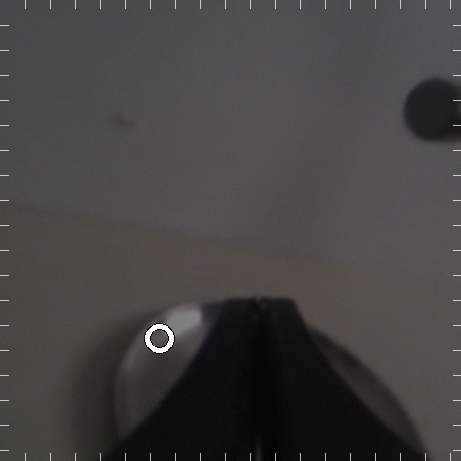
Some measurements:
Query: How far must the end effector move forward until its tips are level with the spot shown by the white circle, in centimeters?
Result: 34.6 cm.
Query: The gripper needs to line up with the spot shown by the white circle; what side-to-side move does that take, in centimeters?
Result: 8.0 cm to the left.
